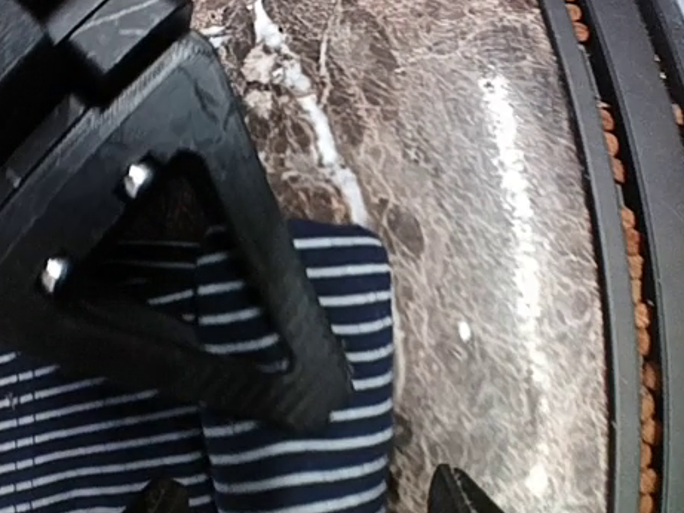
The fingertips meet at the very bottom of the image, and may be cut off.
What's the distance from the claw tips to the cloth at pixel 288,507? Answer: 1.0 centimeters
